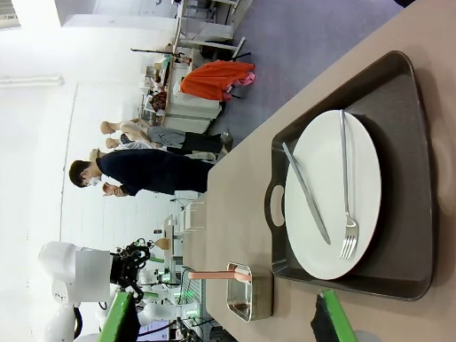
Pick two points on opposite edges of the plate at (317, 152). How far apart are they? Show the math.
Real span ~ 23.6 cm
Edges: (324, 279), (339, 125)
Span in pixels = sqrt((339 - 324)**2 + (279 - 125)**2) = 155 px
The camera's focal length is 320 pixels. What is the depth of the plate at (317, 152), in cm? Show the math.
Depth = focal length * real span / span in pixels = 320 * 23.6 / 155 = 48.7 cm
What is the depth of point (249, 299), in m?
0.736
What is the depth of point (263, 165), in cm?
79.4
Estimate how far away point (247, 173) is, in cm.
90.4
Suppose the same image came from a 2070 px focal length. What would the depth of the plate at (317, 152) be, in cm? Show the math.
Depth = focal length * real span / span in pixels = 2070 * 23.6 / 155 = 315.2 cm
